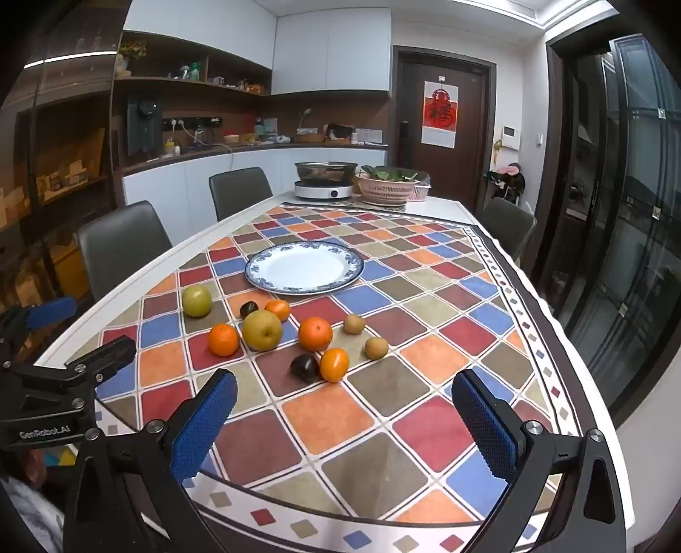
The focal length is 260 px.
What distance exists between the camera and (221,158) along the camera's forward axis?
51.06 inches

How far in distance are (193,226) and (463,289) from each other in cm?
133.0

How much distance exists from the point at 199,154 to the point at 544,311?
1587 millimetres

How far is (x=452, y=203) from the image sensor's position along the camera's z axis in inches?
46.72

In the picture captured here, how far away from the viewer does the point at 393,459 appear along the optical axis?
19.3cm

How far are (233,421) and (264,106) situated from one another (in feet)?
9.084

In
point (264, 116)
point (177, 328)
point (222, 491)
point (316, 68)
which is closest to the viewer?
point (222, 491)

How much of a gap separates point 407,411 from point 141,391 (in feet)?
0.987

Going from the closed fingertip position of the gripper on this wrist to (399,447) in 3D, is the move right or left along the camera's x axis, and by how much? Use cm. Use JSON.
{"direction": "right", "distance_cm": 4.9}

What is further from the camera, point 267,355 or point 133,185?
point 133,185

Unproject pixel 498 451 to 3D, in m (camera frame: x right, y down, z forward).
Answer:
(0.050, 0.052, 0.063)

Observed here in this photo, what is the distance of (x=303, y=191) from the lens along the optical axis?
0.976 m

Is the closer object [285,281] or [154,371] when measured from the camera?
[154,371]

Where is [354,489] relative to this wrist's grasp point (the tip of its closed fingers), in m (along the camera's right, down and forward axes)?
(0.007, 0.122, 0.039)

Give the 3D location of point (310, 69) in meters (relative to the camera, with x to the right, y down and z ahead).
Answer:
(-0.286, -1.857, 1.582)

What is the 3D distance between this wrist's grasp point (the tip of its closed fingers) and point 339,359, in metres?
0.138

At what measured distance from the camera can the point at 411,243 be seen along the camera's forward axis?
2.086ft

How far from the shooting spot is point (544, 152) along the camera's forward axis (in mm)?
1338

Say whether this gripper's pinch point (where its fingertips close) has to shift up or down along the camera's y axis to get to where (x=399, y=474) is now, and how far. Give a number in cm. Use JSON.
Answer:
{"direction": "down", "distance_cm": 11.7}

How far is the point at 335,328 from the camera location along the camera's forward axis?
1.138 feet

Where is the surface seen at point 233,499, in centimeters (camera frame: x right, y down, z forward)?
(-9.0, 16.7, 14.9)

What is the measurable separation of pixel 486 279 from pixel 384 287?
23.5cm

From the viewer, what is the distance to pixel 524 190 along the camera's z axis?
1734mm

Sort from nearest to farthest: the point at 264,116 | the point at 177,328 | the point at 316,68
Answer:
the point at 177,328 < the point at 316,68 < the point at 264,116

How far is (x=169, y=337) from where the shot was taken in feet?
1.003

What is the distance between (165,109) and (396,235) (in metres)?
1.705
